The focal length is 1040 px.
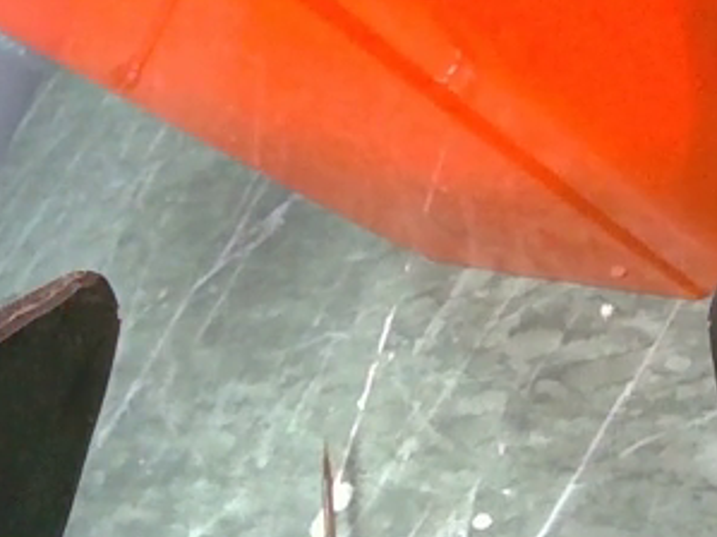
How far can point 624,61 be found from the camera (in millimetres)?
263

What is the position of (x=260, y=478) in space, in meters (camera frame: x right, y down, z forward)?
(-0.045, 0.098, 0.510)

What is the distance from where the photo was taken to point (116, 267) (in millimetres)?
684

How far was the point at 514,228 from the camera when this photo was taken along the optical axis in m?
0.365

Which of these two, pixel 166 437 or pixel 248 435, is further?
pixel 166 437

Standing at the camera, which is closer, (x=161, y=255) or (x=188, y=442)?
(x=188, y=442)

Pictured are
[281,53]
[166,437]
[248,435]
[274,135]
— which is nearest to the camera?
[281,53]

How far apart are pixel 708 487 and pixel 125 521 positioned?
0.326 m

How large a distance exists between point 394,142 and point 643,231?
0.084 metres

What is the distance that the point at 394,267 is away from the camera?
50.3cm

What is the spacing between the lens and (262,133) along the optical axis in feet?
1.190

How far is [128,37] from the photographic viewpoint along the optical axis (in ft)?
1.004

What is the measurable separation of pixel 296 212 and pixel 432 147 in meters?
0.274

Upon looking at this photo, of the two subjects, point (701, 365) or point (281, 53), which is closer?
point (281, 53)

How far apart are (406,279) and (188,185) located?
22.0 centimetres

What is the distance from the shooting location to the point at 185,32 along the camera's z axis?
283 mm

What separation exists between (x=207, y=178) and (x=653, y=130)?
41.3 centimetres

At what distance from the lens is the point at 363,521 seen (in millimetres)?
455

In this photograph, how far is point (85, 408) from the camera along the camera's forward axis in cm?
14.3

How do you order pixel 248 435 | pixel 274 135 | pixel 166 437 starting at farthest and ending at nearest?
pixel 166 437
pixel 248 435
pixel 274 135

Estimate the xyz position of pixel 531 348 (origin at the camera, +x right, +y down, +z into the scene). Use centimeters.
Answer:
(7.2, 3.3, 42.9)

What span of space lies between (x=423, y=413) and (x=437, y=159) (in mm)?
167

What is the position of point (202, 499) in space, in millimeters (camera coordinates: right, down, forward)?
(-75, 112, 533)
